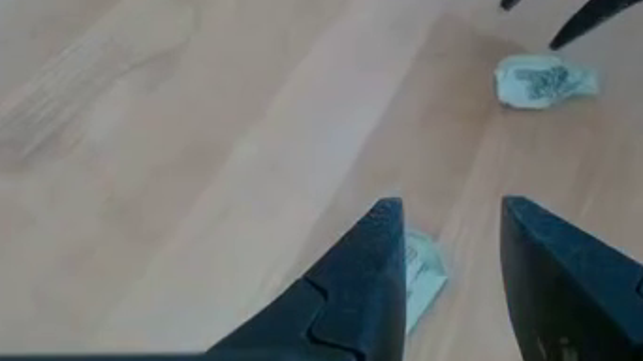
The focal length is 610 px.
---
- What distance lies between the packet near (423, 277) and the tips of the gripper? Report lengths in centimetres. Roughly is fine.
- The distance separating the packet near (423, 277) from the fingertips is 13 cm.
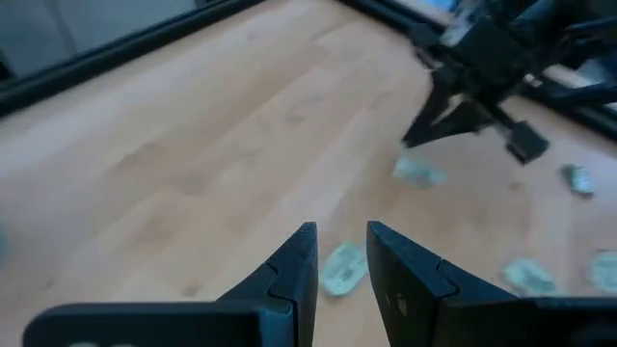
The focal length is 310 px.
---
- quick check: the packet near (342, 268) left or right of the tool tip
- With respect to the fingers, the packet near (342, 268) is located on the right.
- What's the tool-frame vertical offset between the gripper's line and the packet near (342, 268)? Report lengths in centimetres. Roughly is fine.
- In the gripper frame, the vertical correction needed to align with the packet near (342, 268) is 11 cm down.
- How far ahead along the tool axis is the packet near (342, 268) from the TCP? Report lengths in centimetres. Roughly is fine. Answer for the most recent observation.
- In the gripper's forward direction, the gap from the tips to the packet near (342, 268) measures 12 cm.
